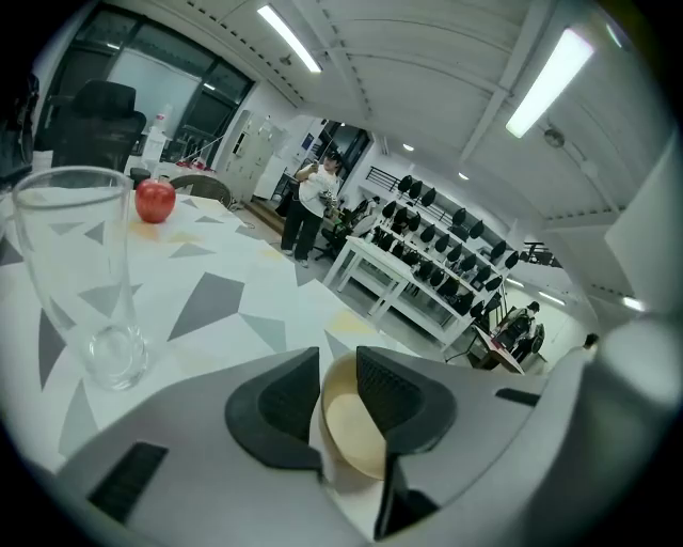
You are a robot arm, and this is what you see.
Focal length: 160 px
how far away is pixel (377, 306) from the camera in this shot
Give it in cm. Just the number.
194
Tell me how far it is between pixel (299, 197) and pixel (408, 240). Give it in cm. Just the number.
157
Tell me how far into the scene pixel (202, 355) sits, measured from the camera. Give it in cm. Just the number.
11
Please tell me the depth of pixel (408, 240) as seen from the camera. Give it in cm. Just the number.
214
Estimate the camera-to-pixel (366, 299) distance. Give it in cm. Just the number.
239
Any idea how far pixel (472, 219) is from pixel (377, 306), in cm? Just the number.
179
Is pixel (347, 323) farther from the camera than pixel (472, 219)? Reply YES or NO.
NO
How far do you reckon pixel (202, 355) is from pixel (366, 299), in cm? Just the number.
237
